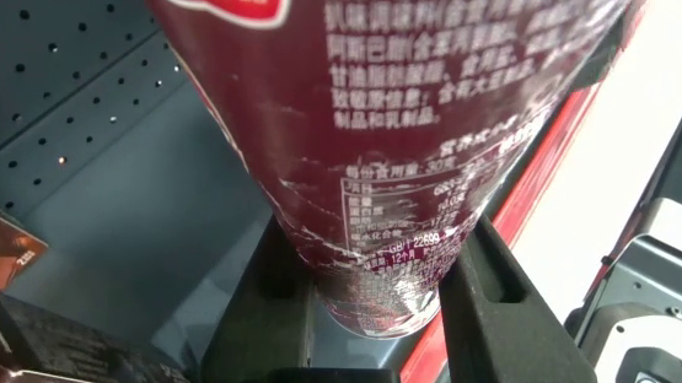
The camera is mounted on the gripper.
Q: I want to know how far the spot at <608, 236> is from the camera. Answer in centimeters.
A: It's 37.4 cm away.
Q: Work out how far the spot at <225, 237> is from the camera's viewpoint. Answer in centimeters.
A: 28.2 cm from the camera.
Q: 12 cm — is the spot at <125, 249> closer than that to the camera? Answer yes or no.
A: No.
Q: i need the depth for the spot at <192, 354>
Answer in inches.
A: I'd estimate 9.4 in.
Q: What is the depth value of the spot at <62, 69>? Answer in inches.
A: 11.0 in, roughly.
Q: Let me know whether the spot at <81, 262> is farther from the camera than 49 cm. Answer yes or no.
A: No.
